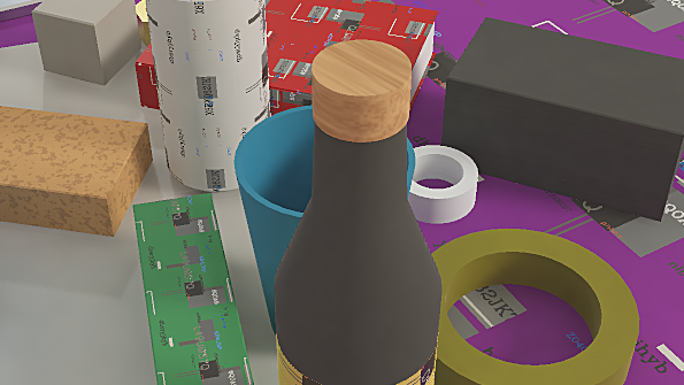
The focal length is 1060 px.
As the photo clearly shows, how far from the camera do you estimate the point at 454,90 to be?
2.008 feet

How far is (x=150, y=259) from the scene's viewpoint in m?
0.526

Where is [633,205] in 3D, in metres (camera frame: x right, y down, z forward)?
(0.166, 0.007, 0.611)

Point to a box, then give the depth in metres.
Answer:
[51, 170], 0.594 metres

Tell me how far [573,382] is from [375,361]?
0.533 feet

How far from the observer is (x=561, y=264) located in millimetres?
549

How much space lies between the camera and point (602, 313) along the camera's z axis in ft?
1.715

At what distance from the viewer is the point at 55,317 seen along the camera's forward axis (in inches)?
21.64

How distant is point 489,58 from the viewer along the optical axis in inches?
24.56

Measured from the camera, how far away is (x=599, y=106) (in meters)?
0.588

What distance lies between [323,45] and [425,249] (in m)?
0.342

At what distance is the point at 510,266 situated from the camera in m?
0.562

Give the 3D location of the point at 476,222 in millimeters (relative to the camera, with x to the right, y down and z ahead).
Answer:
(77, 17, 610)

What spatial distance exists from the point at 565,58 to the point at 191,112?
22.0cm

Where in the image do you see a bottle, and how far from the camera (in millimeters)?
[358, 280], 347 millimeters
